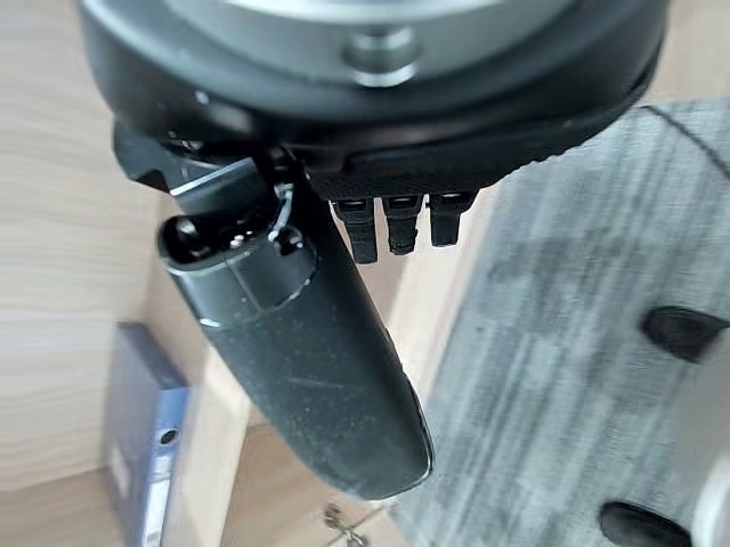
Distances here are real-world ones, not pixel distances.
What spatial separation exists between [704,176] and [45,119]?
2.908ft

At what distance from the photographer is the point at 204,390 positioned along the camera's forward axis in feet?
1.43

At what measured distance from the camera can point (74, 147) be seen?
45.5 cm

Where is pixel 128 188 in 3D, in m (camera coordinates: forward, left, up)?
(0.512, 0.347, 0.142)

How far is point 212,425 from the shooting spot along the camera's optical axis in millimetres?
420

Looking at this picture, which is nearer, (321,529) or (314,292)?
(314,292)

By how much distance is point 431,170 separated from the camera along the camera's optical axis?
0.06 meters

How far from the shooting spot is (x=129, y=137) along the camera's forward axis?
57mm

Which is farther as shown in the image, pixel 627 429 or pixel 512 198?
pixel 512 198

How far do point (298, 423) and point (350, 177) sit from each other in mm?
52

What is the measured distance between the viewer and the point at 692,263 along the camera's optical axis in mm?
495

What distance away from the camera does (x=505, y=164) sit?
0.203 feet

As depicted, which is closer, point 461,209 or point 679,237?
point 461,209

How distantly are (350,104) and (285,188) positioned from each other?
0.02m

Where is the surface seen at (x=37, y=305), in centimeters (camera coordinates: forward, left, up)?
(48.2, 45.6, -2.9)

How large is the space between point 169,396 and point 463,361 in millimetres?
524

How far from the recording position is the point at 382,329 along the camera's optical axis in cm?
8.2

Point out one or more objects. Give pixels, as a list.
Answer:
- blue binder (142, 433)
